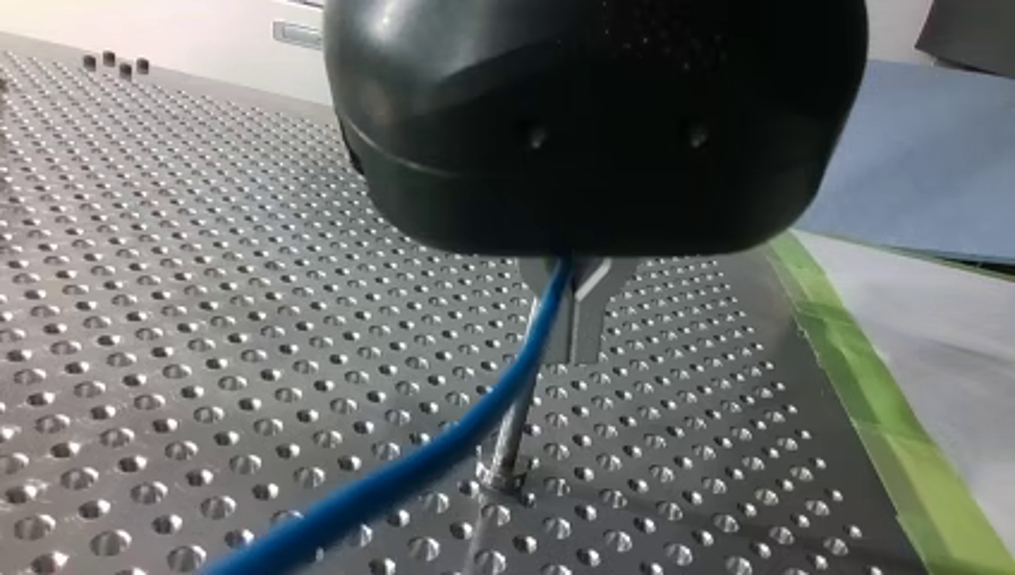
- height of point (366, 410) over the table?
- It's 0.0 centimeters up.
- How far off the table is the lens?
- The camera is at 15.9 centimeters.
